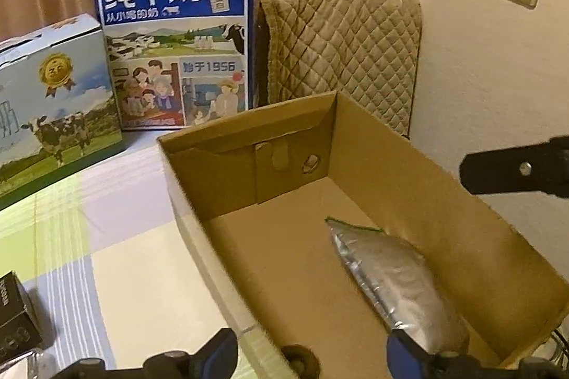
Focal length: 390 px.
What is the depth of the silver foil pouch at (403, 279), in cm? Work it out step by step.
Real size ≈ 6.6 cm
Edges: (370, 302), (427, 264)
Size in the image = √((427 - 370)² + (302 - 264)²) = 69 px
Distance = focal length · real size / size in the image = 390 · 6.6 / 69 = 37.3 cm
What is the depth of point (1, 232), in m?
0.414
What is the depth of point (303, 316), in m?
0.382
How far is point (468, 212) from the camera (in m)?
0.333
